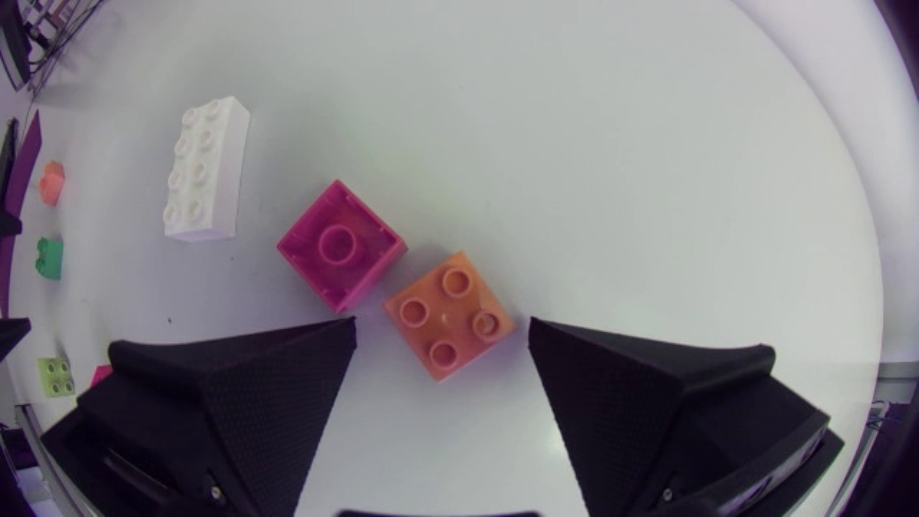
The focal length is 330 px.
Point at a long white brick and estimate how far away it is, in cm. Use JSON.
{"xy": [206, 170], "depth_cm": 10.5}
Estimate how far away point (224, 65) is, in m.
0.139
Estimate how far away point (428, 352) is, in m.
0.098
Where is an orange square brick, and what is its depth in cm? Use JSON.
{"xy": [448, 312], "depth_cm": 10.0}
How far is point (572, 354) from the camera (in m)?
0.082
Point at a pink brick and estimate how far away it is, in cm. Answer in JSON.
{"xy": [341, 246], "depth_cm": 10.6}
